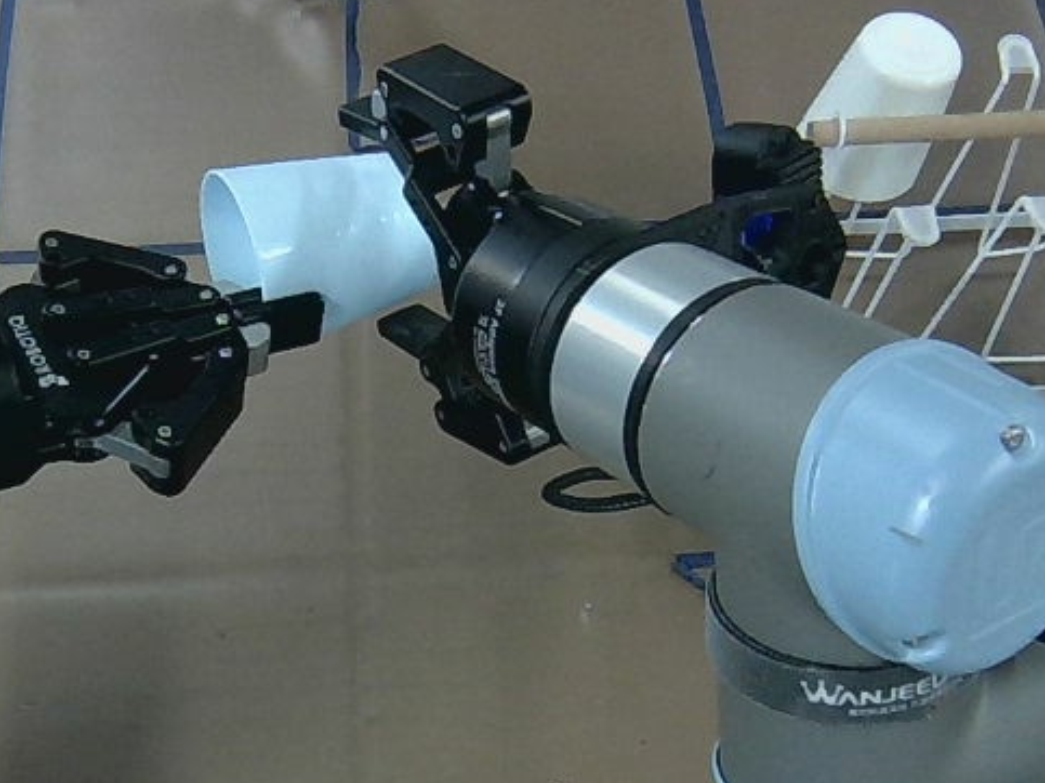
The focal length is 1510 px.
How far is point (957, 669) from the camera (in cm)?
38.7
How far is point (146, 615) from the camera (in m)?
0.881
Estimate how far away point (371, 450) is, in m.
0.917
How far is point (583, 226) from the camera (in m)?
0.486
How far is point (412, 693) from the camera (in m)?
0.855
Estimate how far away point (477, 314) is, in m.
0.502
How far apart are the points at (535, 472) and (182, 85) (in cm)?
38.4
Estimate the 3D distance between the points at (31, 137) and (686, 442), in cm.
73.9
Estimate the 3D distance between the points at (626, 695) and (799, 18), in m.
0.518
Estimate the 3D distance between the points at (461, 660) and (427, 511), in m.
0.097
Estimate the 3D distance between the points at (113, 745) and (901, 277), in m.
0.562
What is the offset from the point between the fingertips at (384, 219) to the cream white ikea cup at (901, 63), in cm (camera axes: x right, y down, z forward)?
28.6, -13.3, 19.6
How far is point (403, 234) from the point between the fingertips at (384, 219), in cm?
2.1
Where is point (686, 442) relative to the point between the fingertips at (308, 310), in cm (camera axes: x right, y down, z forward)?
10.8, 7.0, -17.4
